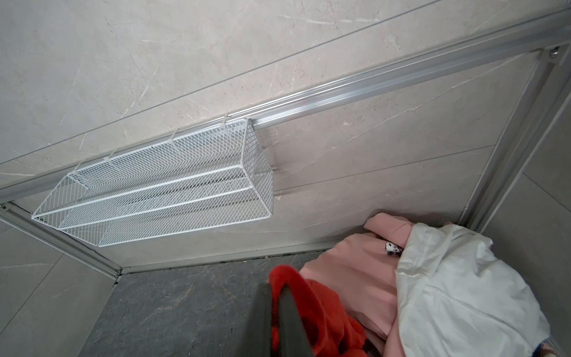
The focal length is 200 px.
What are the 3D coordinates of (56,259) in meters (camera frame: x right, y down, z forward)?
(-0.716, 0.250, 0.657)

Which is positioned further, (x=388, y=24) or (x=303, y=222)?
(x=303, y=222)

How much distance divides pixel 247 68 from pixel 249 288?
52.5 centimetres

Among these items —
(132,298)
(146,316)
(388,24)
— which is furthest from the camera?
(132,298)

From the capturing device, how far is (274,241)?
62.8 centimetres

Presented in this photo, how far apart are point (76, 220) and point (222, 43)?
420 mm

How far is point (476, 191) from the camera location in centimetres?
45.3

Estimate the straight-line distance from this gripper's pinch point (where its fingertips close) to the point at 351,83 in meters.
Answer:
0.290

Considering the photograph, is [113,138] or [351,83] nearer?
[351,83]

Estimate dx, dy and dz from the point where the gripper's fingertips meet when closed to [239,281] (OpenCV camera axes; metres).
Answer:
(-0.099, 0.237, 0.501)

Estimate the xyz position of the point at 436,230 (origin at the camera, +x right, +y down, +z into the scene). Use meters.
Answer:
(0.333, 0.099, 0.408)

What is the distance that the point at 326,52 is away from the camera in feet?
0.938

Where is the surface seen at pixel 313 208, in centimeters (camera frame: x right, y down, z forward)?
(10.3, 7.5, 51.9)

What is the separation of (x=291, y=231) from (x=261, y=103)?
1.219 ft

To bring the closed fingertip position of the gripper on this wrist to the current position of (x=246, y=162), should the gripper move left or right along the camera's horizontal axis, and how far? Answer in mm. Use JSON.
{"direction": "left", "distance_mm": 37}

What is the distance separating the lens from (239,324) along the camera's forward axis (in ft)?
1.703

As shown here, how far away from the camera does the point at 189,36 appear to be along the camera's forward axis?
280 millimetres

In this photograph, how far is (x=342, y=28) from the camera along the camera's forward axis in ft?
0.875

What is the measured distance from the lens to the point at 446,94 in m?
0.321

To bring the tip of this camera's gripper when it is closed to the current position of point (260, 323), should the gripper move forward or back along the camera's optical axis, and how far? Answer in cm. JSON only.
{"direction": "back", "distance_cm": 2.6}

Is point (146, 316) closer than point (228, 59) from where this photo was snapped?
No

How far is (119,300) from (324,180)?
0.793 m

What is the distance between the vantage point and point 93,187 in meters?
0.455

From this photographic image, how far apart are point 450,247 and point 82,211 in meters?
0.725

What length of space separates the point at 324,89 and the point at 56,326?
100.3 cm

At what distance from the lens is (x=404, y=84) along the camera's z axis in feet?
0.943

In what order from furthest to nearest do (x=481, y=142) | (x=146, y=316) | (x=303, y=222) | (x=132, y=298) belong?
1. (x=132, y=298)
2. (x=146, y=316)
3. (x=303, y=222)
4. (x=481, y=142)
